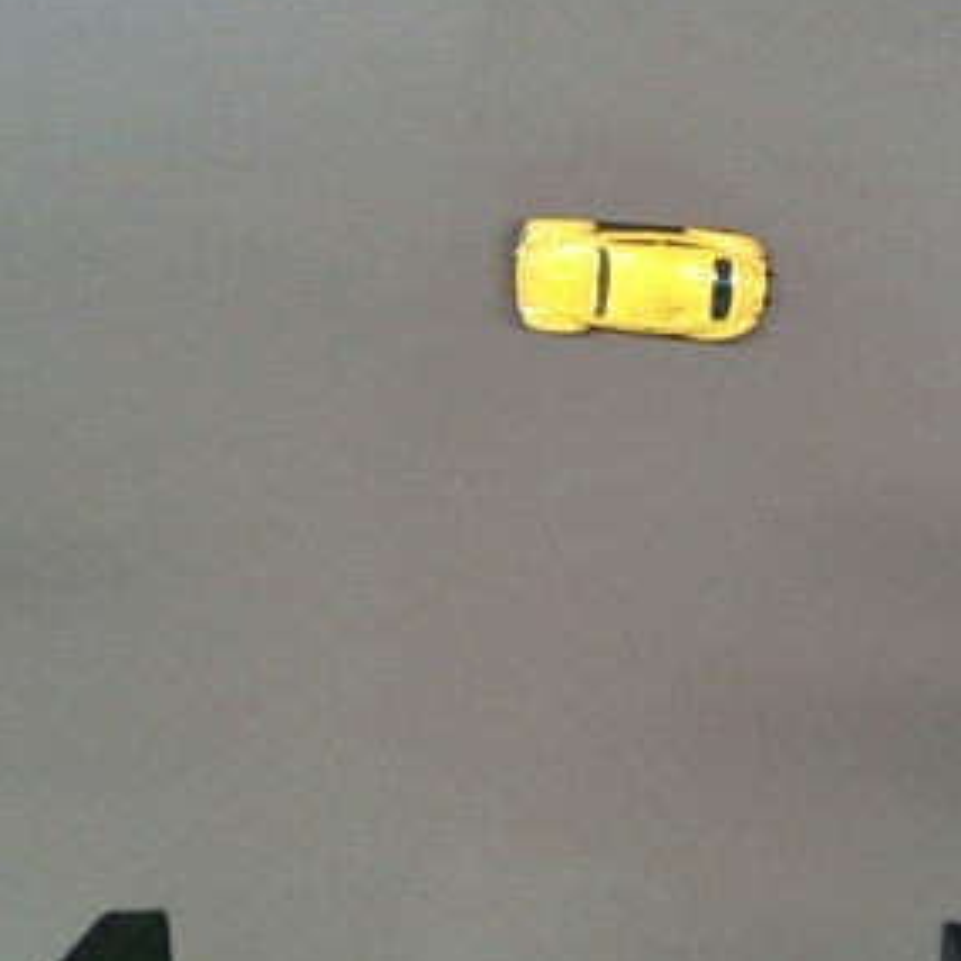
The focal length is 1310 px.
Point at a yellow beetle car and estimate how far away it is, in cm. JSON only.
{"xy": [638, 281], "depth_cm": 53.5}
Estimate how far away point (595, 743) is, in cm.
61.9
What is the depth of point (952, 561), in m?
0.600
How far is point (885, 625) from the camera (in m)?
0.606
